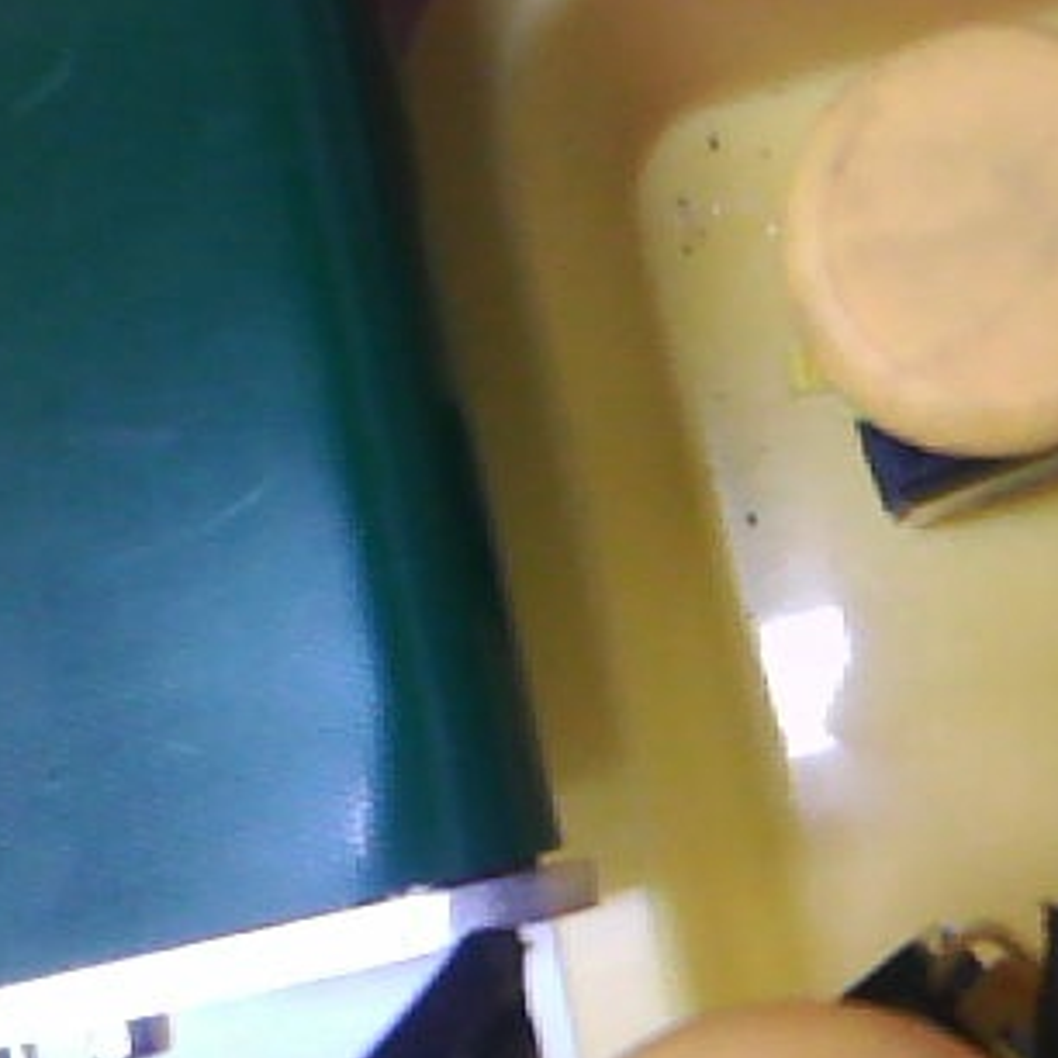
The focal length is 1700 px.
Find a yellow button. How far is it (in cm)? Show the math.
Pixel: (1000, 205)
Opposite edges: (999, 25), (999, 454)
Size in pixels = 454 - 25 = 429 px
Real size ≈ 3.8 cm
Depth = focal length * real size / size in pixels = 1700 * 3.8 / 429 = 15.1 cm
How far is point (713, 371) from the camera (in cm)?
22.6
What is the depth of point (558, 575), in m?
0.198
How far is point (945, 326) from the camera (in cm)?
14.6
